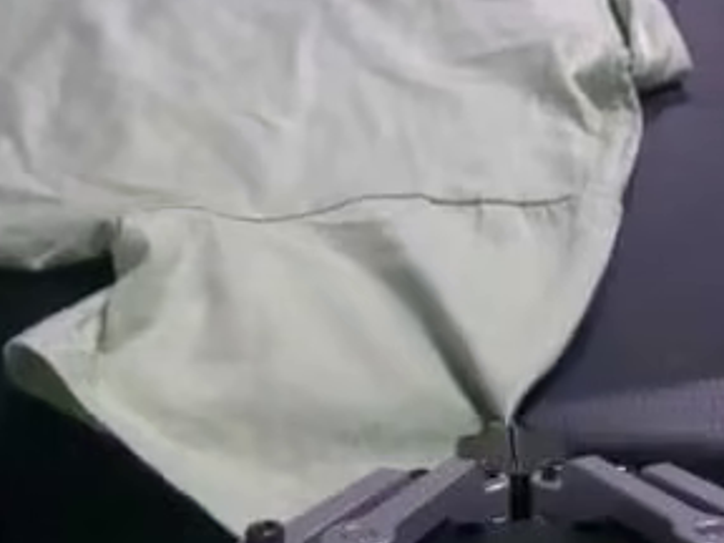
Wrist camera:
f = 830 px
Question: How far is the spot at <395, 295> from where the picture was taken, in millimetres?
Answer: 284 mm

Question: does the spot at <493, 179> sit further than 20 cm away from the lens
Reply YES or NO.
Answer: YES

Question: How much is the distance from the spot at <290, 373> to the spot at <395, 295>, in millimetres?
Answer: 46 mm

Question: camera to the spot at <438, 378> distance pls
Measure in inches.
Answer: 10 in

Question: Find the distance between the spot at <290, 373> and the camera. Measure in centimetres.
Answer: 26 cm

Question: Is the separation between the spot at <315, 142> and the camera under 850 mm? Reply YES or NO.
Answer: YES

